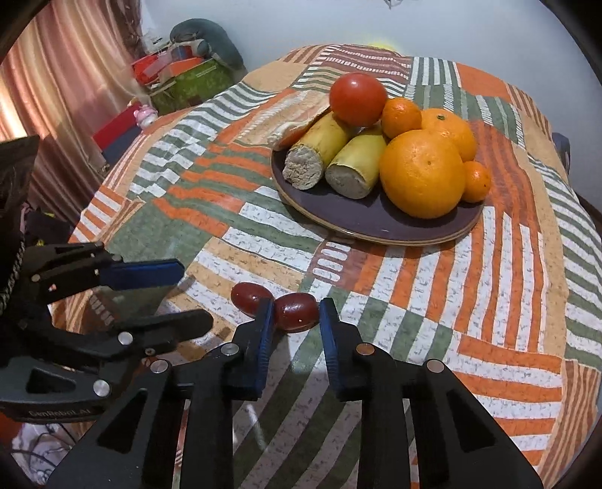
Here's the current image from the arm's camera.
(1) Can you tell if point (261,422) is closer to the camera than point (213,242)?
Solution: Yes.
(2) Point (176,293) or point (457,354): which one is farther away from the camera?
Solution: Point (176,293).
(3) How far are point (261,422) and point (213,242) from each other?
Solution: 13.1 centimeters.
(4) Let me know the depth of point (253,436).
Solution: 9.2 centimeters.
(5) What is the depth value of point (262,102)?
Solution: 31.2 centimeters.
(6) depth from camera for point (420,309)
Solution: 12.0 centimeters.
